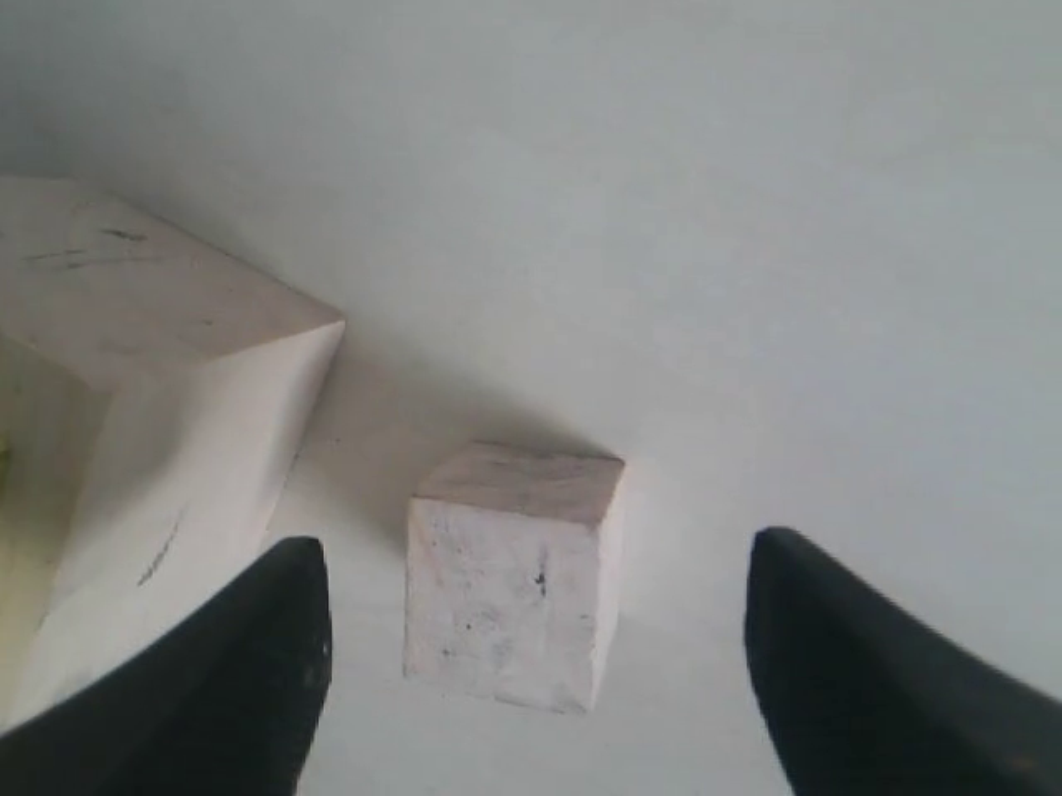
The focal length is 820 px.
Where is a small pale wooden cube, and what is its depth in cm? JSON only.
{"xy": [515, 529], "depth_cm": 15.4}
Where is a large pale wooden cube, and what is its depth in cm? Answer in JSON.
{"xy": [163, 368], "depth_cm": 13.7}
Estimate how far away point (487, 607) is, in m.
0.158
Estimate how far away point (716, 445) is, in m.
0.181
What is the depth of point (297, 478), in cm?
21.0
